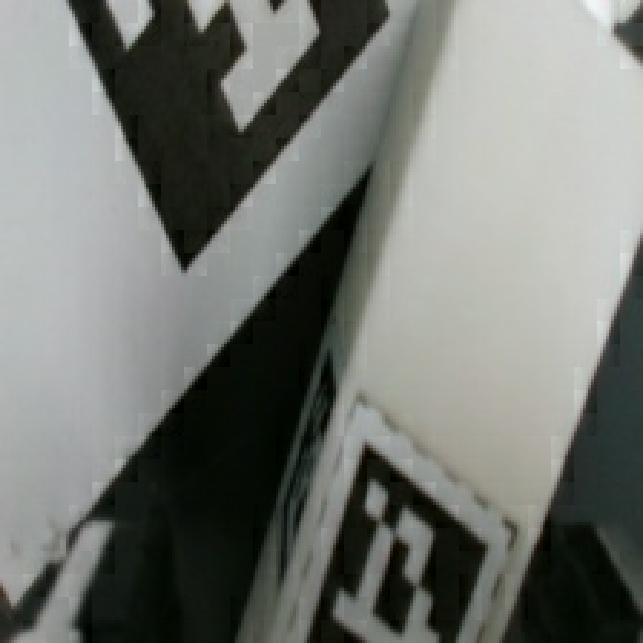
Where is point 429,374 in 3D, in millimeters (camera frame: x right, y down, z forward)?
(14, 4, 62)

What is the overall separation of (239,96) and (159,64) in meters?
0.015

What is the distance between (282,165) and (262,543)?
0.142 ft

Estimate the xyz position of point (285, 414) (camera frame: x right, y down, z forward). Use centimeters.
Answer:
(-0.8, 1.1, 9.0)

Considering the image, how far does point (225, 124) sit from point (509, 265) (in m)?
0.052

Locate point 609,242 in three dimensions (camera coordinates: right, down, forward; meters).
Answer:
(0.038, -0.006, 0.060)

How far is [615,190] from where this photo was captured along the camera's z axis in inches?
2.35

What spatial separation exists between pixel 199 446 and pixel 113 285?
0.024 meters

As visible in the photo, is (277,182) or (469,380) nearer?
(469,380)

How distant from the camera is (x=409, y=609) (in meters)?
0.065

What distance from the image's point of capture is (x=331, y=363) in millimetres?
74

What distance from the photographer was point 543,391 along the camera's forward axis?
62mm

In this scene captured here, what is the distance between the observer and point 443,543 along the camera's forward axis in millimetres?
64

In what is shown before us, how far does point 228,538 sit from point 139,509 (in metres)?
0.018

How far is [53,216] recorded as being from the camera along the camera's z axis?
8.5cm

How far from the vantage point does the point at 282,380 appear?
0.295 feet

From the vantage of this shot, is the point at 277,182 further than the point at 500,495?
Yes

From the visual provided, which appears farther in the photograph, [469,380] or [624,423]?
[624,423]

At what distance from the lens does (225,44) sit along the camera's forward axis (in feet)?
0.272

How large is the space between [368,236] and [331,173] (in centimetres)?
1.8

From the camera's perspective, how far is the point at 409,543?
0.064 meters
